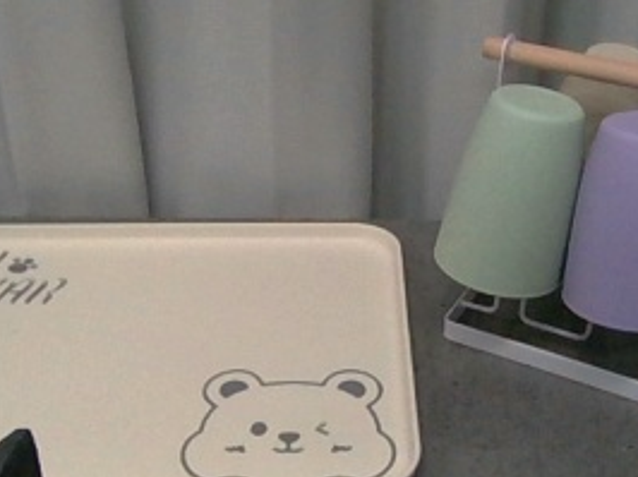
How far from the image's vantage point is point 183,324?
25.44 inches

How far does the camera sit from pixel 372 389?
580mm

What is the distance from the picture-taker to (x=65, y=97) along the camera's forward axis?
715mm

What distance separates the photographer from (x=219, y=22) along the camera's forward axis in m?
0.682

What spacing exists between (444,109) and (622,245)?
24.6cm

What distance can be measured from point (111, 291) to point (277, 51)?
0.208m

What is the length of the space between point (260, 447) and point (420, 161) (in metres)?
0.305

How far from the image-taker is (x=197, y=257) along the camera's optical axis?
72.0 cm

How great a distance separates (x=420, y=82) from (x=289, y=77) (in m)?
0.105

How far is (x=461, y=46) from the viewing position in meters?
0.701

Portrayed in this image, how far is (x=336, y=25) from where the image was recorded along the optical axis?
69.0cm

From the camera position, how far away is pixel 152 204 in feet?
2.563

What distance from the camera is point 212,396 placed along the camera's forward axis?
1.901 ft

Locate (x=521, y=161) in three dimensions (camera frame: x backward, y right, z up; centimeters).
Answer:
(-53.5, 11.4, 4.3)

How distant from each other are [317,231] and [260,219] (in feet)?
0.188

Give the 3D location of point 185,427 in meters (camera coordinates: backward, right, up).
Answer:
(-0.556, -0.077, -0.110)

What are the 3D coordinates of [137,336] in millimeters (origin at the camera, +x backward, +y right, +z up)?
(-633, -119, -65)
